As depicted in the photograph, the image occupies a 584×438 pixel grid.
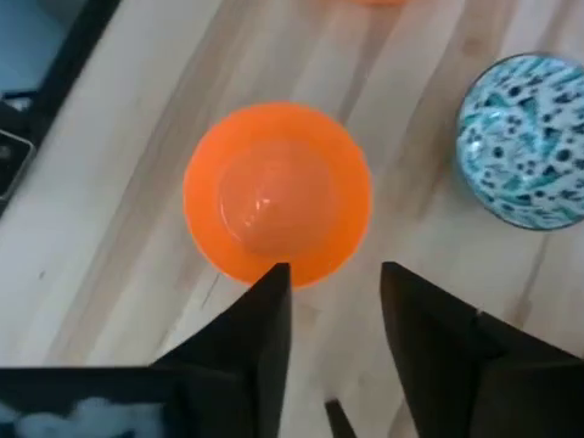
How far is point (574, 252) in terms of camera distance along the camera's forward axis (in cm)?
31.0

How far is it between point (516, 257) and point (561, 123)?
10.5 cm

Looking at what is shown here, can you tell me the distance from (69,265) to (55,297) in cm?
2.4

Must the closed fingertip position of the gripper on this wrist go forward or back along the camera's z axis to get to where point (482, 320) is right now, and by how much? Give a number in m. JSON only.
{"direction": "back", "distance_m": 0.036}

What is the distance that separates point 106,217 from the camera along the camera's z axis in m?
0.285

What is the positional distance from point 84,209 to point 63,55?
0.112 m

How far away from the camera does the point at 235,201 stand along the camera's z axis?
29.2 centimetres

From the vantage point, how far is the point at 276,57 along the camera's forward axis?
0.980 feet

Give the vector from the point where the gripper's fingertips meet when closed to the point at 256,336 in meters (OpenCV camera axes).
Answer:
(-0.021, 0.001, -0.041)

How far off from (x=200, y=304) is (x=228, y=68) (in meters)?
0.174

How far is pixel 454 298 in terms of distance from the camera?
0.083 metres

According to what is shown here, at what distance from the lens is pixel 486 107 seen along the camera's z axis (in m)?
0.268

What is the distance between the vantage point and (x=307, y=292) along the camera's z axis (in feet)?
0.963

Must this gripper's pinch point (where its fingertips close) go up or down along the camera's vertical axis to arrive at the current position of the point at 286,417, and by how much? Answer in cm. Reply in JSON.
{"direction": "down", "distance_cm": 12.7}

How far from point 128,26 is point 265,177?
148 millimetres

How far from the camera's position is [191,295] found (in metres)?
0.288

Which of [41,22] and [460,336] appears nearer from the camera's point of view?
[460,336]

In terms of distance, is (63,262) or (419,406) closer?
(419,406)

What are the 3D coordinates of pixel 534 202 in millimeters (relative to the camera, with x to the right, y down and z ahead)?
(177, -12, 281)

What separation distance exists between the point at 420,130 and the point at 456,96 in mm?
42

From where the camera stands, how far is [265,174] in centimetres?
29.4

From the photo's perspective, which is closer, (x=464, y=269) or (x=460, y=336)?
(x=460, y=336)

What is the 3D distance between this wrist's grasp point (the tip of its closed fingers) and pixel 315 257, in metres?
0.183

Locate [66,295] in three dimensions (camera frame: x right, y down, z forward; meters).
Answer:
(-0.157, 0.053, 0.281)

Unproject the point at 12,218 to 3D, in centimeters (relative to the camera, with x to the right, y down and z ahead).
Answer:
(-19.3, 0.0, 28.0)
